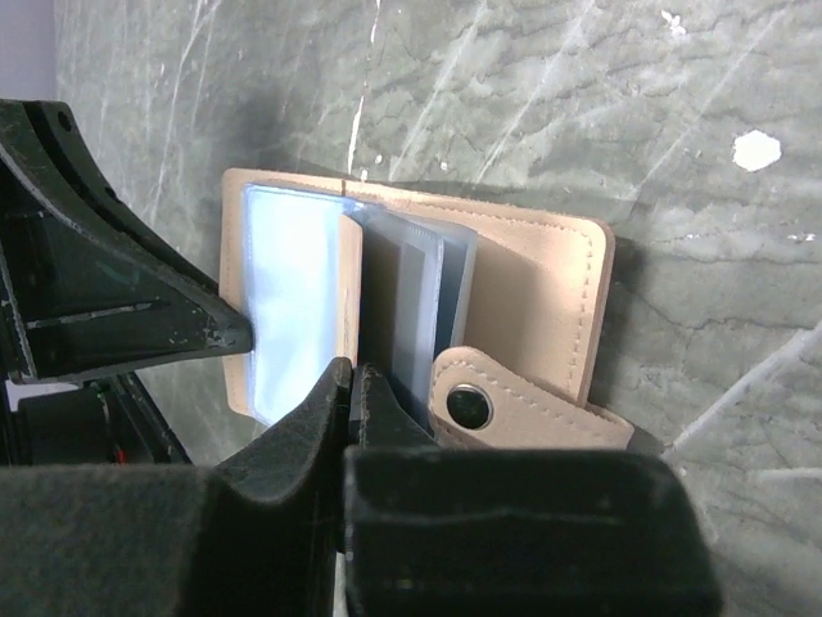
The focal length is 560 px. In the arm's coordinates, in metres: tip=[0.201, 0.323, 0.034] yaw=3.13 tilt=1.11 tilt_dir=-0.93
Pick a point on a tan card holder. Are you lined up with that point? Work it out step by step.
Tan card holder: at (527, 356)
Going straight down, the gripper lands at: (429, 364)
Offset right in the image: about 0.041 m
Offset up in the image: about 0.008 m
Image right, in the arm's axes = (cos(yaw), sin(yaw)) = (cos(3.13), sin(3.13)) = (-1.000, 0.012)
Image up, in the arm's axes = (-sin(yaw), cos(yaw)) = (-0.012, -1.000)
Move = offset right * image right + offset up * image up = 0.041 * (-1.000, 0.012) + 0.008 * (-0.012, -1.000) = (-0.041, -0.008) m
Goal = tip + move = (0.201, 0.323) + (-0.041, -0.008) = (0.160, 0.315) m
Distance to move = sqrt((-0.041)^2 + (-0.008)^2) = 0.042 m
Lined up (within 0.02 m)? 0.042 >= 0.02, so no
